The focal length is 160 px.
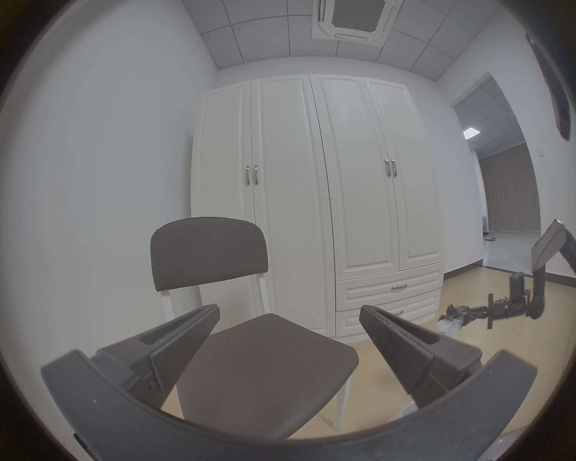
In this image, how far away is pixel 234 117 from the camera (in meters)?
0.807

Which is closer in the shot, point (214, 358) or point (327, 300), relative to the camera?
point (214, 358)

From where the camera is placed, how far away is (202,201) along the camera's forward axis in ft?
2.701

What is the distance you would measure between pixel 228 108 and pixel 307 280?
3.827 feet

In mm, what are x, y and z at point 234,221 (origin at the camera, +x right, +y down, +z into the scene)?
(-185, -34, 518)

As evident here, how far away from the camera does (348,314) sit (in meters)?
0.794

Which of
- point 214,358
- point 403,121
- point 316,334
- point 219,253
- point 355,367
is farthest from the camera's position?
point 403,121

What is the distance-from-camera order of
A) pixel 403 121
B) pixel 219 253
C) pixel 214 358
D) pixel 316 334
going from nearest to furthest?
pixel 214 358
pixel 316 334
pixel 219 253
pixel 403 121

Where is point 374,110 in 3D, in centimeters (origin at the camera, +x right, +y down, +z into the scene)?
(55.7, -78.1, 76.4)

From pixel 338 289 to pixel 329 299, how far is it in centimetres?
7.5

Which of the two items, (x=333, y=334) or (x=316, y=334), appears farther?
(x=333, y=334)

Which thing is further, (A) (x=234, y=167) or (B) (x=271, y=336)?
(A) (x=234, y=167)

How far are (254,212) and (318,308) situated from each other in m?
0.636

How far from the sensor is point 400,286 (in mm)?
767

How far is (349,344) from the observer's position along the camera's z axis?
79.8 cm

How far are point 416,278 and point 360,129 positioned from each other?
97.0 cm

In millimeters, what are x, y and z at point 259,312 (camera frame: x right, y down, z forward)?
(-161, 462, 808)

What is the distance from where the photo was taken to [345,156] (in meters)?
0.782

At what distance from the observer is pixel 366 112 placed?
0.768 metres

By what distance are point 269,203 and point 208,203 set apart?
0.356 metres

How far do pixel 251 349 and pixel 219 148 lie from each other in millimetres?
984

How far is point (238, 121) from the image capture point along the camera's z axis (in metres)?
0.806

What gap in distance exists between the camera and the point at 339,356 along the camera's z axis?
29.0 centimetres
